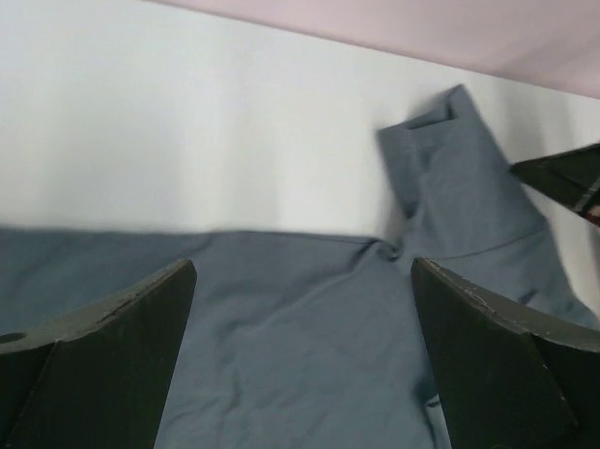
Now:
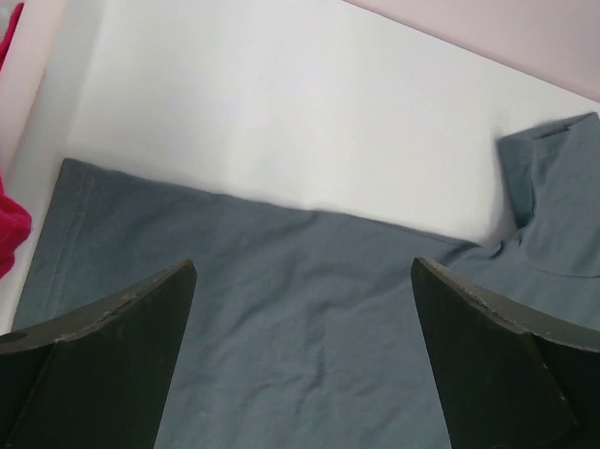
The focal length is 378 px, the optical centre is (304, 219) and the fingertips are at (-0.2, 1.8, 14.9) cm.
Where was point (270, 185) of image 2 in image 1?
[154, 214]
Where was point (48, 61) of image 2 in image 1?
out of view
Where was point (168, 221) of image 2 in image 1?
[52, 268]
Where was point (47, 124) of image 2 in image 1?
out of view
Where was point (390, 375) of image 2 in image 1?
[312, 382]
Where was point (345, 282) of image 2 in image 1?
[251, 298]
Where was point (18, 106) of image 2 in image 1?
out of view
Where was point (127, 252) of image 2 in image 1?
[10, 307]
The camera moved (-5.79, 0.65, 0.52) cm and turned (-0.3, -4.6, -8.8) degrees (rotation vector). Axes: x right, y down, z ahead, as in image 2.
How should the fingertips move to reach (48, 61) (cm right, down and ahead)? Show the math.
Match in image 1: out of view, so can't triangulate
Depth by eye: about 24.4 cm
Right of the camera = (x - centre x) * depth / focal length = (48 - 304) * 24.4 / 378 = -16.5 cm
Down from the camera = (y - centre y) * depth / focal length = (61 - 219) * 24.4 / 378 = -10.2 cm
From the fingertips = (right, down, depth) - fingertips = (-16.5, -10.2, 24.4) - (-0.2, 1.8, 14.9) = (-16.3, -12.0, 9.5) cm
Would the fingertips close on that exact spot? no
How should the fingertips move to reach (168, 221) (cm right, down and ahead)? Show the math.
Match in image 1: (52, 268)
Lens distortion: small
Corrected for the turn = (52, 268) rotated by (0.3, 4.6, 8.8) degrees = (90, 229)
Shift in x = 90 - 168 = -78 px
Pixels from centre = 90 - 304 = -214 px
Depth = (focal length * move right - pixels from centre * move ahead) / shift = (378 * (-5.79) - (-214) * 0.52) / (-78) = (-2188.62 - (-111.28)) / (-78) = -2077.34 / (-78) = 26.6 cm
Right of the camera = (x - centre x) * depth / focal length = (168 - 304) * 26.6 / 378 = -9.6 cm
Down from the camera = (y - centre y) * depth / focal length = (221 - 219) * 26.6 / 378 = 0.1 cm
From the fingertips = (right, down, depth) - fingertips = (-9.6, 0.1, 26.6) - (-0.2, 1.8, 14.9) = (-9.4, -1.7, 11.7) cm
Would the fingertips close on that exact spot? no
